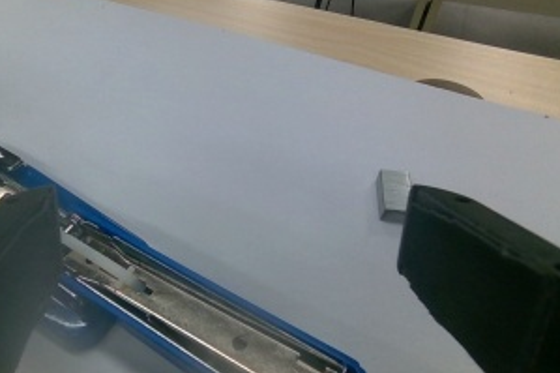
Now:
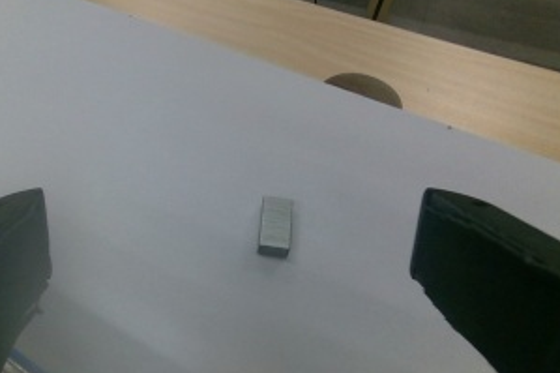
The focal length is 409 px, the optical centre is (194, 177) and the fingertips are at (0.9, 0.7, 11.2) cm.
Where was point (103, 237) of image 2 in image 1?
[235, 205]
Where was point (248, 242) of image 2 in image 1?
[369, 208]
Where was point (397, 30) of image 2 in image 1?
[466, 43]
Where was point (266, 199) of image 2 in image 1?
[383, 172]
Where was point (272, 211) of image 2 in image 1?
[390, 181]
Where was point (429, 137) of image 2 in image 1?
[529, 124]
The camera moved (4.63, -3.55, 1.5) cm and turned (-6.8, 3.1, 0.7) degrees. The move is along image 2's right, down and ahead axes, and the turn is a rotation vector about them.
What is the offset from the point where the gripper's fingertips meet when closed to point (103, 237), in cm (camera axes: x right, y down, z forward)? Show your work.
In image 1: (235, 205)
Lens distortion: small
Corrected for the turn = (235, 205) rotated by (6.8, -3.1, -0.7) degrees = (213, 156)
Shift in x = 213 − 103 = 110 px
Pixels from centre = 213 − 194 = 19 px
Depth = (focal length × move right − pixels from centre × move ahead) / shift = (409 × 4.63 − 19 × 1.5) / 110 = (1893.67 − 28.5) / 110 = 1865.17 / 110 = 17.0 cm
Right of the camera = (x − centre x) × depth / focal length = (103 − 194) × 17.0 / 409 = -3.8 cm
Down from the camera = (y − centre y) × depth / focal length = (237 − 177) × 17.0 / 409 = 2.5 cm
From the fingertips = (right, down, depth) − fingertips = (-3.8, 2.5, 17.0) − (0.9, 0.7, 11.2) = (-4.7, 1.8, 5.8) cm
Between the fingers? no
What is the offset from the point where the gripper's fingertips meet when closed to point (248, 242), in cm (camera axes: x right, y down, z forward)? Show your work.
In image 1: (369, 208)
Lens distortion: small
Corrected for the turn = (369, 208) rotated by (6.8, -3.1, -0.7) degrees = (343, 157)
Shift in x = 343 − 248 = 95 px
Pixels from centre = 343 − 194 = 149 px
Depth = (focal length × move right − pixels from centre × move ahead) / shift = (409 × 4.63 − 149 × 1.5) / 95 = (1893.67 − 223.5) / 95 = 1670.17 / 95 = 17.6 cm
Right of the camera = (x − centre x) × depth / focal length = (248 − 194) × 17.6 / 409 = 2.3 cm
Down from the camera = (y − centre y) × depth / focal length = (242 − 177) × 17.6 / 409 = 2.8 cm
From the fingertips = (right, down, depth) − fingertips = (2.3, 2.8, 17.6) − (0.9, 0.7, 11.2) = (1.4, 2.1, 6.4) cm
Between the fingers? no
